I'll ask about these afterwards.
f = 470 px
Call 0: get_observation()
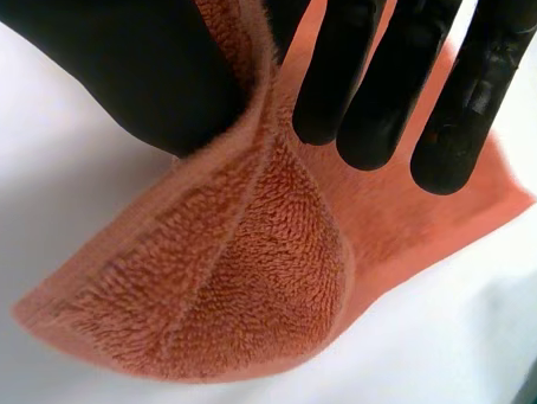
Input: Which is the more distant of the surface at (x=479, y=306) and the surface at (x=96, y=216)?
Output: The surface at (x=479, y=306)
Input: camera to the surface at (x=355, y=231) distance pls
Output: Approximately 27.2 centimetres
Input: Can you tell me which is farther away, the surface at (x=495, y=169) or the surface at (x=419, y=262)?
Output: The surface at (x=495, y=169)
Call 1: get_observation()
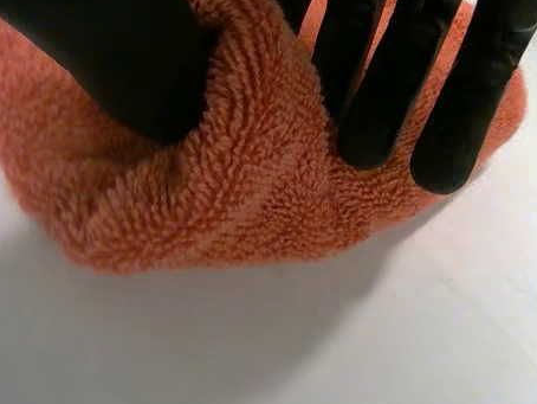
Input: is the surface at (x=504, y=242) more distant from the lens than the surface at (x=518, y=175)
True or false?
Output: False
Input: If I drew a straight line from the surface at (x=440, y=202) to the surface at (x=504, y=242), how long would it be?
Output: Approximately 3.4 centimetres
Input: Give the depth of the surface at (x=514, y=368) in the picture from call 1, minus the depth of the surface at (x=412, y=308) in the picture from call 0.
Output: -13.6 centimetres
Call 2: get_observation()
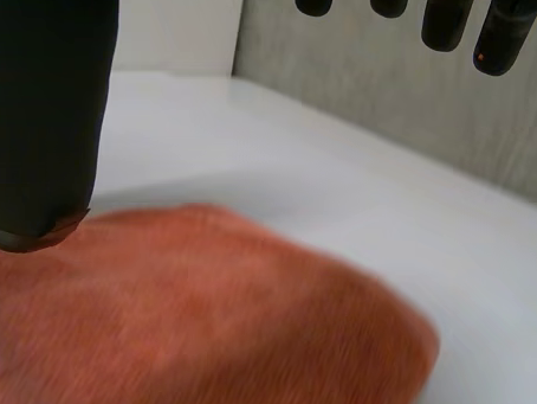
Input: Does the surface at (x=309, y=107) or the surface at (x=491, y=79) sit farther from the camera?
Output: The surface at (x=309, y=107)
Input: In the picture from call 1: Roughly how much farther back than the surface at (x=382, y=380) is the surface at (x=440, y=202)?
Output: Approximately 5.5 centimetres
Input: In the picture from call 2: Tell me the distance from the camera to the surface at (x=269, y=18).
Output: Approximately 87.0 centimetres
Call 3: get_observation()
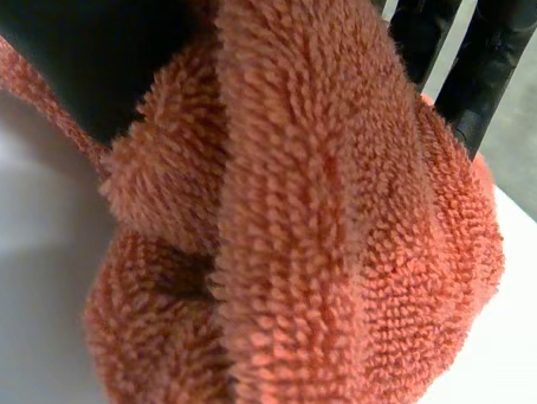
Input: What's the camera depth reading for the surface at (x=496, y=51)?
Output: Approximately 11.3 centimetres
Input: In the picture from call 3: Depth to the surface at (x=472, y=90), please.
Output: Approximately 11.5 centimetres
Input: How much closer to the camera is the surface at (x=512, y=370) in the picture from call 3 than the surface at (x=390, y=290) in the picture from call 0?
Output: 7.9 centimetres
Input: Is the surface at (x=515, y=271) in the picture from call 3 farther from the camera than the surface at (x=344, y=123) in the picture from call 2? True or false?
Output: False
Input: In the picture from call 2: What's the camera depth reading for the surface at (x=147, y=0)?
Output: Approximately 75.7 centimetres
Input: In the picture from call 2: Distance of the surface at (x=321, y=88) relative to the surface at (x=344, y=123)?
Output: Approximately 8.5 centimetres
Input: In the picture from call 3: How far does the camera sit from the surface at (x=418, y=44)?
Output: Approximately 12.6 centimetres
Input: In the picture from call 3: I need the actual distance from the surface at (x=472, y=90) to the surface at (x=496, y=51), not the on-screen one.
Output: Approximately 1.1 centimetres
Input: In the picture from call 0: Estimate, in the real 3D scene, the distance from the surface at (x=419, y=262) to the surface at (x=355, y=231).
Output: Approximately 5.3 centimetres
